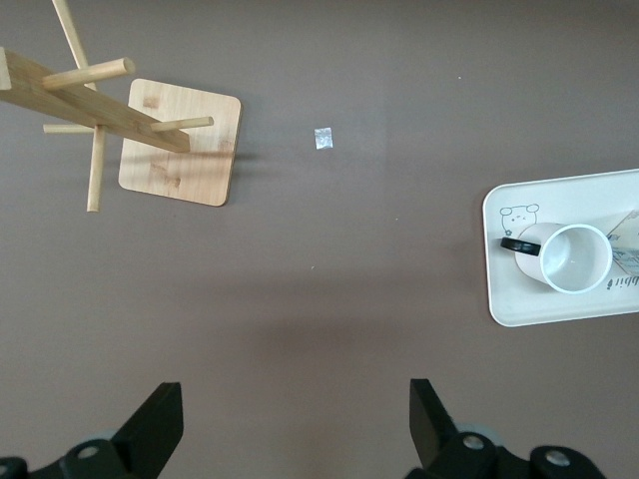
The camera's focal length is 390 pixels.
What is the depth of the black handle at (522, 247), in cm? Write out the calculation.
Physical span: about 5.4 cm
Opposite edges: (501, 242), (539, 251)
Span in the image = sqrt((539 - 501)^2 + (251 - 242)^2) = 39 px
Depth = focal length * physical span / span in the image = 390 * 5.4 / 39 = 54.0 cm
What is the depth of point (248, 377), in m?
0.613
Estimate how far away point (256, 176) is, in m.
0.577
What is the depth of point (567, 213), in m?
0.582
